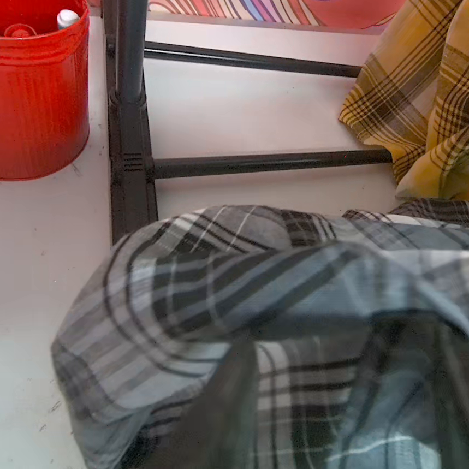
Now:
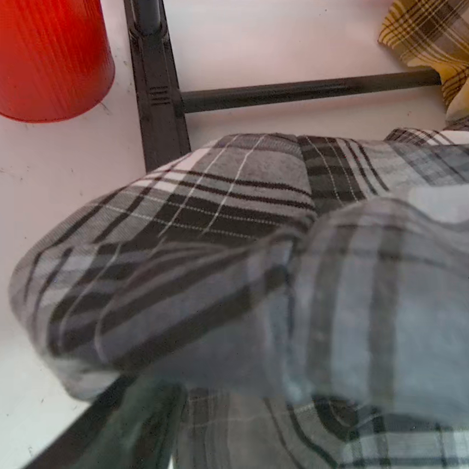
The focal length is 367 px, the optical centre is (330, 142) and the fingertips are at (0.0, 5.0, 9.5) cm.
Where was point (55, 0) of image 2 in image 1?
[52, 77]
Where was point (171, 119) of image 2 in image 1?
[142, 184]
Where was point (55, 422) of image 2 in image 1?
out of view
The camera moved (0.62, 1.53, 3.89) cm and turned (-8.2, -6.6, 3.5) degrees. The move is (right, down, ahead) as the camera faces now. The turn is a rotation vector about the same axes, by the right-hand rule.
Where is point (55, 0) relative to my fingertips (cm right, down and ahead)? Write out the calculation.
Match in image 1: (52, 77)
Lens distortion: small
With the camera's turn undone = (52, 77) rotated by (8.2, 6.6, -3.5) degrees = (101, 44)
Parallax in x = 101 - 55 = 46 px
Pixels from centre = 101 - 330 = -229 px
Depth = (focal length * move right - pixels from centre * move ahead) / parallax = (367 * 0.62 - (-229) * 3.89) / 46 = (227.54 - (-890.81)) / 46 = 1118.35 / 46 = 24.3 cm
Right of the camera ≈ -18.3 cm
Down from the camera ≈ -8.8 cm
From the fingertips = (right, down, depth) - fingertips = (-18.3, -8.8, 24.3) - (0.0, 5.0, 9.5) = (-18.3, -13.8, 14.8) cm
Between the fingers? no
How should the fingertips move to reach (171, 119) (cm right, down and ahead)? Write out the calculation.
Match in image 1: (142, 184)
Lens distortion: small
With the camera's turn undone = (142, 184) rotated by (8.2, 6.6, -3.5) degrees = (195, 140)
Parallax in x = 195 - 171 = 24 px
Pixels from centre = 195 - 330 = -135 px
Depth = (focal length * move right - pixels from centre * move ahead) / parallax = (367 * 0.62 - (-135) * 3.89) / 24 = (227.54 - (-525.15)) / 24 = 752.69 / 24 = 31.4 cm
Right of the camera ≈ -13.7 cm
Down from the camera ≈ -1.8 cm
From the fingertips = (right, down, depth) - fingertips = (-13.7, -1.8, 31.4) - (0.0, 5.0, 9.5) = (-13.7, -6.8, 21.9) cm
Between the fingers? no
